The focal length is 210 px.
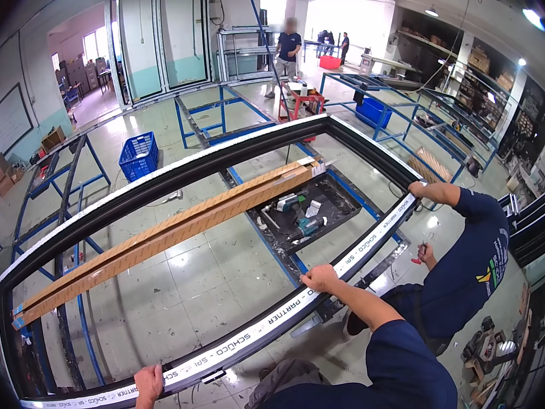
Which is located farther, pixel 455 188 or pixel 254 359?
pixel 254 359

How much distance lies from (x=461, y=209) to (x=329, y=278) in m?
0.66

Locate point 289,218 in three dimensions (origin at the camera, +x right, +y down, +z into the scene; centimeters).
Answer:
(8.4, 6.8, 105.4)

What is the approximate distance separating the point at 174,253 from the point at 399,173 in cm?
183.4

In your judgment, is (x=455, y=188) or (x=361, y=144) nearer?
(x=455, y=188)

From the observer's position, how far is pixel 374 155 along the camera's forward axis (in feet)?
4.22

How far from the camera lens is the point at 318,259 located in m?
1.65

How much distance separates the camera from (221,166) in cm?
109.8

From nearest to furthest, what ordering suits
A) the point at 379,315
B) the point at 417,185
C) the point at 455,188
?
the point at 379,315 < the point at 455,188 < the point at 417,185

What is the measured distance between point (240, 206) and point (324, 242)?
3.671 feet

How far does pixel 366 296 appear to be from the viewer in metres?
0.43

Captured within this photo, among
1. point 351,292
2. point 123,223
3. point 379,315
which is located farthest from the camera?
point 123,223

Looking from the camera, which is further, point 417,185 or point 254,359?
point 254,359

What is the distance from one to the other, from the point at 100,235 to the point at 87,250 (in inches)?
9.02

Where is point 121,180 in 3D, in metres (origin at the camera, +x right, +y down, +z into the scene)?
(-1.931, -0.305, 2.168)

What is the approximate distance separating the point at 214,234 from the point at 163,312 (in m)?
0.83

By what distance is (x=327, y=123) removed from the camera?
4.739ft

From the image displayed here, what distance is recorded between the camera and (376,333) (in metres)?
0.30

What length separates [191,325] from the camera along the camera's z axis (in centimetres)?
127.4

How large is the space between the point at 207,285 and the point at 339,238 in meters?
1.20

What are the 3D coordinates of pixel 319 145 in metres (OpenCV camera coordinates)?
(0.727, -0.907, 3.100)

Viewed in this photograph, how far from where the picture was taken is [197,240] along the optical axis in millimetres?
1756

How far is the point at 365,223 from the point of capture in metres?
1.83
